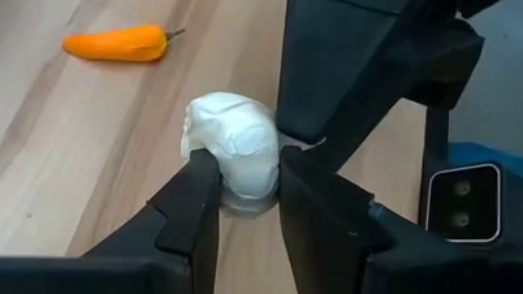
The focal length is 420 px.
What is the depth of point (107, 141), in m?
0.208
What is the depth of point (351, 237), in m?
0.062
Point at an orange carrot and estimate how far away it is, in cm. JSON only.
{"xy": [137, 43], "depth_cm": 22.0}
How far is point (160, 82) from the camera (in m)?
0.229
